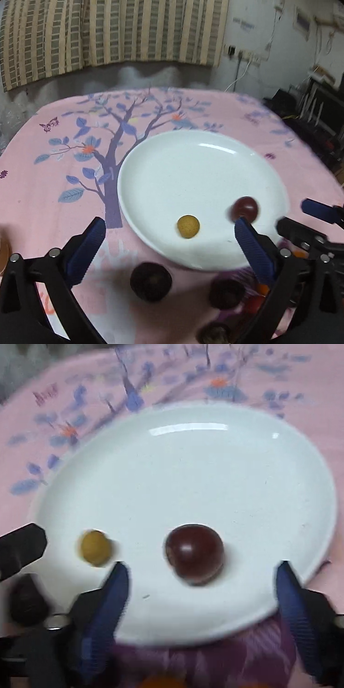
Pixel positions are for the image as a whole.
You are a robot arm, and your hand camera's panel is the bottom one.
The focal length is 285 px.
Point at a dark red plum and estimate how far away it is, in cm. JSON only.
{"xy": [195, 552], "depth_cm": 17.0}
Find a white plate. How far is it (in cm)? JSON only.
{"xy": [248, 466], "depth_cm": 26.1}
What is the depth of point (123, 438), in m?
0.300
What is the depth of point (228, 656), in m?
0.156
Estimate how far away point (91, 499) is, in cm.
26.1
